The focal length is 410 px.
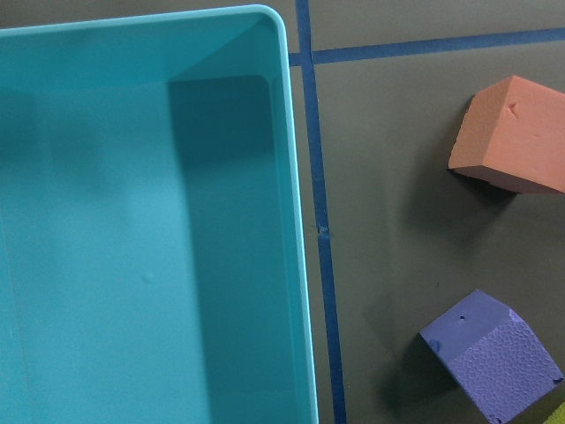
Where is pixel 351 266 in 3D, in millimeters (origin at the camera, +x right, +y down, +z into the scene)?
(56, 42, 332)

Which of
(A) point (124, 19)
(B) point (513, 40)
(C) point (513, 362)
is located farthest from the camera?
(B) point (513, 40)

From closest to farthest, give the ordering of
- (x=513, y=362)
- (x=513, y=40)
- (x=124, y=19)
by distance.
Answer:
(x=124, y=19) < (x=513, y=362) < (x=513, y=40)

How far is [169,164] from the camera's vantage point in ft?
1.058

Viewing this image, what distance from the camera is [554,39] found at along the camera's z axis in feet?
1.042

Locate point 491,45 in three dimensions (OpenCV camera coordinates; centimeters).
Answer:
(16.2, -13.1, 31.8)

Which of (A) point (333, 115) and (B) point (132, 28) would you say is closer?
(B) point (132, 28)

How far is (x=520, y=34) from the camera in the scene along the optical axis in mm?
317

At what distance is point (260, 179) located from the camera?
1.064 feet

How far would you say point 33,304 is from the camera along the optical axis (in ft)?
1.085

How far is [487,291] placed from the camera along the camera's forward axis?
0.334 meters

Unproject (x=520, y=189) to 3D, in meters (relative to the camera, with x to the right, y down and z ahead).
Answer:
(0.177, -0.019, 0.306)

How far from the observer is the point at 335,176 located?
12.82 inches

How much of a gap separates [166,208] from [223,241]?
52mm

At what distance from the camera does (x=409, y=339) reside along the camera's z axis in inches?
13.28

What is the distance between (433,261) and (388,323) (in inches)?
2.46

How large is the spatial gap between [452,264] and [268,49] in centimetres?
21.9

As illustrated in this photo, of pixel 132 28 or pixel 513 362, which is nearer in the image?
pixel 132 28

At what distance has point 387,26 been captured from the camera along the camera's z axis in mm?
316

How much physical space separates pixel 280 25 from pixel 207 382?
0.898ft

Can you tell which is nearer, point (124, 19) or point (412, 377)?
point (124, 19)

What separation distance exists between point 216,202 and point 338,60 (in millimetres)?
146

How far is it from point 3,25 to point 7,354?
25.8 cm
